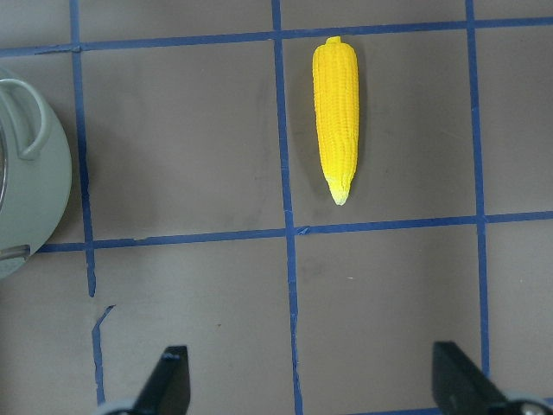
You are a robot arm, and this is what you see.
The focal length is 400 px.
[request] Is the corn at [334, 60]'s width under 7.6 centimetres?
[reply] yes
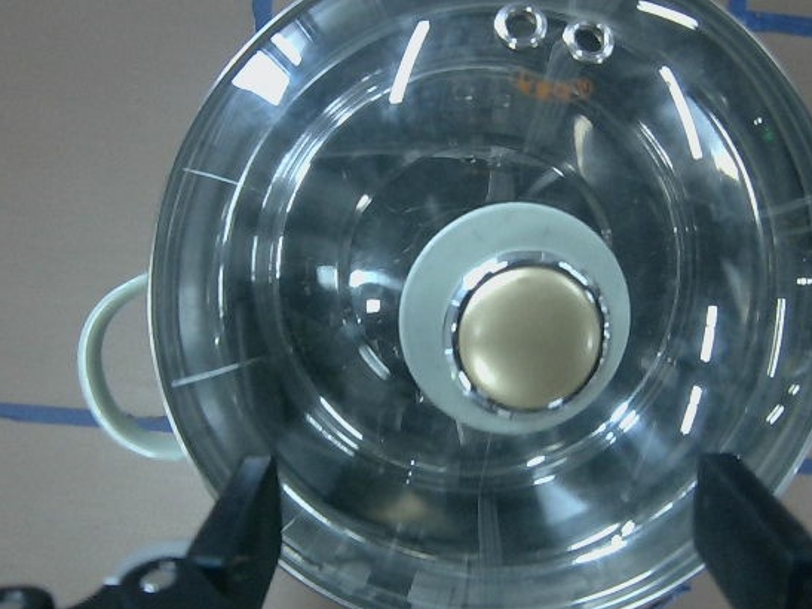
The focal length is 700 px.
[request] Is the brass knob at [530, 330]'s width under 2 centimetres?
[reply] no
